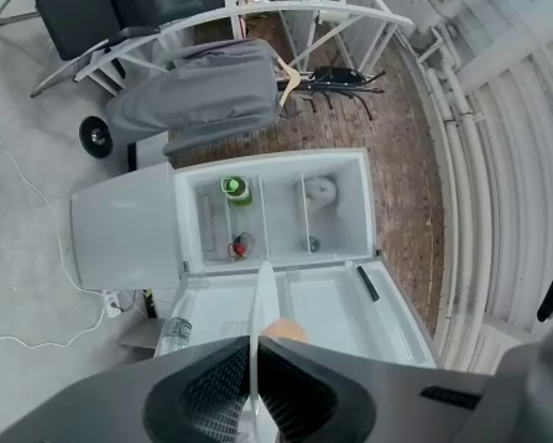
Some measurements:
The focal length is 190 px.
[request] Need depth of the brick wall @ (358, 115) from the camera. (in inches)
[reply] 53.2 inches from the camera.
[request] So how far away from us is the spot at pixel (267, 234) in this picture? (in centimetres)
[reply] 116.8 centimetres from the camera.
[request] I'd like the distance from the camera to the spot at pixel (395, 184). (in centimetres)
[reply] I'd estimate 133.8 centimetres.
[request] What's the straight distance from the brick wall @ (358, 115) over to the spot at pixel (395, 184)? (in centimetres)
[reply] About 60.2 centimetres.
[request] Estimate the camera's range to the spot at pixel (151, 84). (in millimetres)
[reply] Close to 741 millimetres.
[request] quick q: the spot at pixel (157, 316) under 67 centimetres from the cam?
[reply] no
